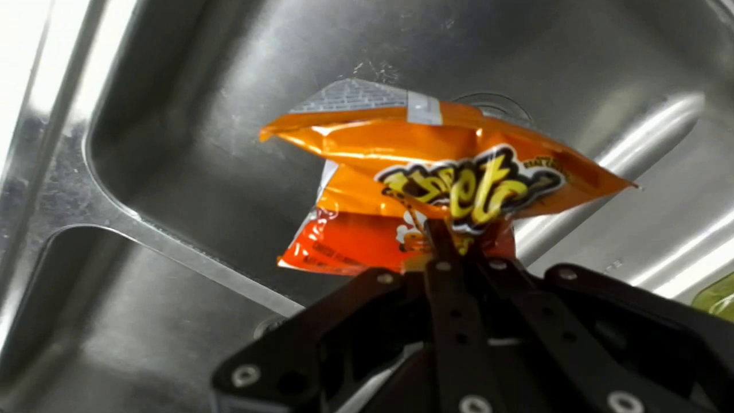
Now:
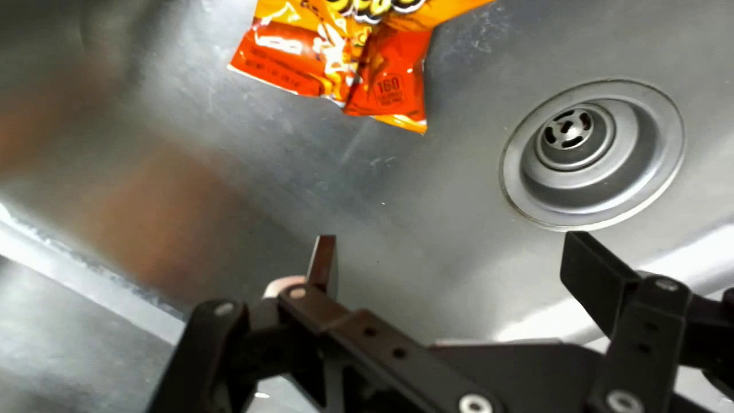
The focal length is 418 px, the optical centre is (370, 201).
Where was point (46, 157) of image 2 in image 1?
[152, 188]
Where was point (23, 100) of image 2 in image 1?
[139, 160]
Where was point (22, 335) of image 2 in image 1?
[122, 340]
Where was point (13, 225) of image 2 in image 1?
[143, 223]
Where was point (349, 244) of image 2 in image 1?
hidden
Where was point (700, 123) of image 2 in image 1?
[538, 110]
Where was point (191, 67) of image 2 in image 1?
[220, 130]
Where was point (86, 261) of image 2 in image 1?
[179, 239]
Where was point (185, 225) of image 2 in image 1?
[228, 221]
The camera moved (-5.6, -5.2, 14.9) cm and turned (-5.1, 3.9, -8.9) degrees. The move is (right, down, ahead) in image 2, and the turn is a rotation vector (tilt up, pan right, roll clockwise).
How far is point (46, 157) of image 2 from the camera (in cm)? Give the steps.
Same point in image 1: (152, 188)
Lens distortion: small
Without the rotation = (152, 188) rotated by (5.1, -3.9, 8.9) degrees = (120, 112)
Parallax in x = 120 - 46 = 74 px
Pixels from centre = 120 - 370 = -250 px
Depth = (focal length · move right - pixels from centre · move ahead) / parallax = (418 · (-5.6) - (-250) · 14.9) / 74 = (-2340.8 - (-3725)) / 74 = 1384.2 / 74 = 18.7 cm
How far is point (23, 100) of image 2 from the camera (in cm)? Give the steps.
Same point in image 1: (139, 160)
Lens distortion: small
Without the rotation = (139, 160) rotated by (5.1, -3.9, 8.9) degrees = (109, 80)
Parallax in x = 109 - 23 = 86 px
Pixels from centre = 109 - 370 = -261 px
Depth = (focal length · move right - pixels from centre · move ahead) / parallax = (418 · (-5.6) - (-261) · 14.9) / 86 = (-2340.8 - (-3888.9)) / 86 = 1548.1 / 86 = 18.0 cm
